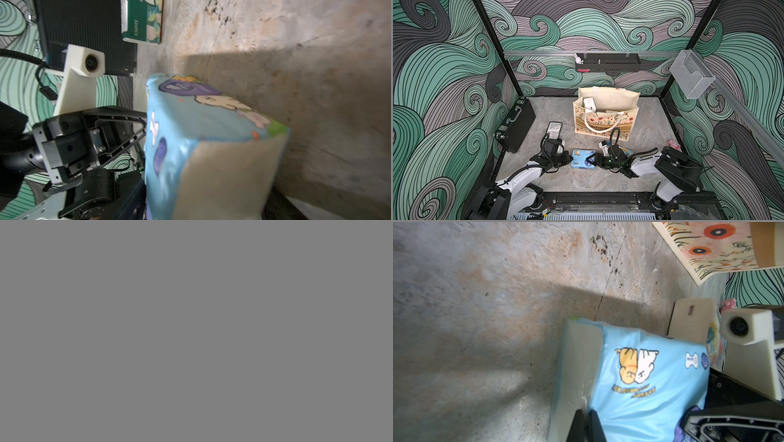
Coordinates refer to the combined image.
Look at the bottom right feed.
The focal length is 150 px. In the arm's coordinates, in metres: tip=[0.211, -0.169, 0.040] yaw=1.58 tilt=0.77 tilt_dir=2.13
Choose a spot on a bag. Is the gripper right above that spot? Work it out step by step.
Bag: pixel (710, 231)
Going straight down, the gripper lands at: (560, 395)
Error right in the picture ≈ 0.191 m
Error up in the picture ≈ 0.152 m
Picture right, in the arm's axes = (cos(yaw), sin(yaw)) = (cos(1.58), sin(1.58)) = (-0.009, 1.000)
Picture up, in the arm's axes = (-sin(yaw), cos(yaw)) = (-1.000, -0.009)
Move = error right * picture right + error up * picture up = 0.191 * (-0.009, 1.000) + 0.152 * (-1.000, -0.009) = (-0.154, 0.190) m
Target = tip + move = (0.211, -0.169) + (-0.154, 0.190) = (0.057, 0.021) m
Distance to move = sqrt((-0.154)^2 + 0.190^2) = 0.245 m
Lined up (within 0.02 m)? 0.245 >= 0.02, so no
